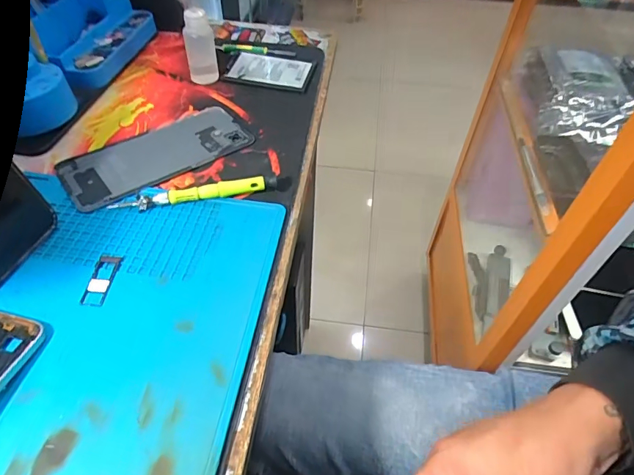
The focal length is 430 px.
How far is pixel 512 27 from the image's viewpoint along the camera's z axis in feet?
2.475

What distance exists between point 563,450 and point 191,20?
0.451 metres

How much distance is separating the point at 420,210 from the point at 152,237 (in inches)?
56.72

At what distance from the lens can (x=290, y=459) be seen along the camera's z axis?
1.336ft

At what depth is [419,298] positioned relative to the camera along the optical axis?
1104mm

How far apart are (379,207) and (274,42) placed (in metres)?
1.143

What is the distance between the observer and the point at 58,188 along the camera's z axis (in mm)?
352

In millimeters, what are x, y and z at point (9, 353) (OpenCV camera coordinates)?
(-183, 69, 256)

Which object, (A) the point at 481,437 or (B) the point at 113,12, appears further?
(B) the point at 113,12

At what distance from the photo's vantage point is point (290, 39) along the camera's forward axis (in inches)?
20.75

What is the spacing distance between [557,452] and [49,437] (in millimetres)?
275

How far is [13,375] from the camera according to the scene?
9.81 inches

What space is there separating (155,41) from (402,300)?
0.820m

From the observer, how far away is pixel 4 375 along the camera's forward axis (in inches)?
9.69

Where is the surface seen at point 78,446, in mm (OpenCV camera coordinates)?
(-127, 111, 228)

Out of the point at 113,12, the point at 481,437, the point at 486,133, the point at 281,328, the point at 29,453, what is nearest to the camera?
the point at 29,453

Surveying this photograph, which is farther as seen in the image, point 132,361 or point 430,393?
point 430,393

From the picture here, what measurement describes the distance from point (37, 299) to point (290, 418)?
24.0 cm

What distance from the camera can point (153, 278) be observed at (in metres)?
0.299

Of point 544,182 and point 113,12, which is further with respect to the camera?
point 544,182

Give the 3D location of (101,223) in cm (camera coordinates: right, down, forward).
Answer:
(-16.5, -1.0, 32.9)

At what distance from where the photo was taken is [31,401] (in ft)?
0.797

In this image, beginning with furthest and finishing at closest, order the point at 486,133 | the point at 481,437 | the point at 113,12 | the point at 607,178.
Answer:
1. the point at 486,133
2. the point at 113,12
3. the point at 607,178
4. the point at 481,437
